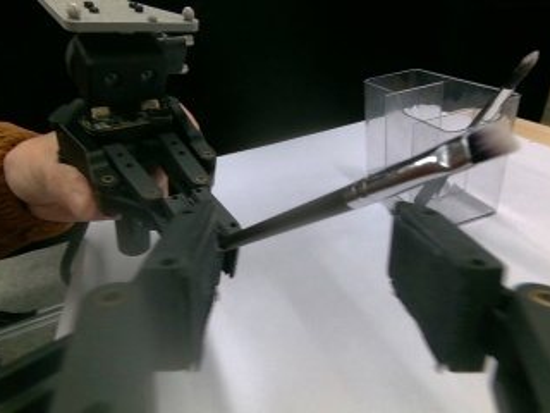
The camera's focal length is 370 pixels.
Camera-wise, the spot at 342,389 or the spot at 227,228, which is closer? the spot at 227,228
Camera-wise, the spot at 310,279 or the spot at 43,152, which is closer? the spot at 43,152
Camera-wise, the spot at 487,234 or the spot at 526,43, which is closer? the spot at 487,234
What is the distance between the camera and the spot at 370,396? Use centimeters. 19.5 cm
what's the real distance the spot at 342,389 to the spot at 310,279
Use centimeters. 9.0 cm
